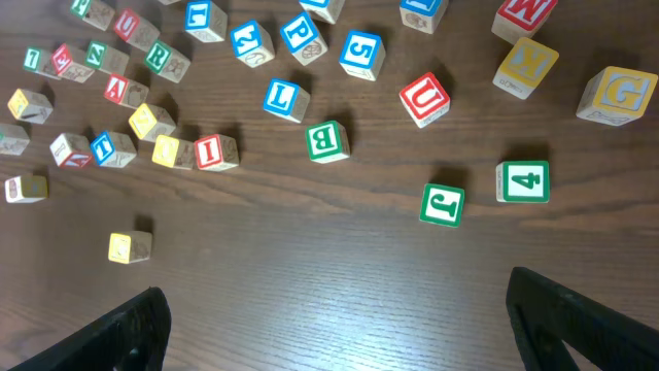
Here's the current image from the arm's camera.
**Question:** If the yellow-topped cube at pixel (527, 65) drifted to the left in the image and the blue-lettered cube at pixel (250, 36) didn't move, would the two get closer horizontally?
A: yes
B: no
**Answer:** A

**Question:** After turning the image 90 degrees clockwise, is the yellow-topped cube at pixel (527, 65) above or below the blue-lettered cube at pixel (250, 36)?
A: above
B: below
**Answer:** B

**Question:** If you cropped rows off the top of the photo one at a time, which of the white blue-L cube at pixel (286, 99) or the blue-lettered cube at pixel (250, 36) would disappear first?
A: the blue-lettered cube
B: the white blue-L cube
**Answer:** A

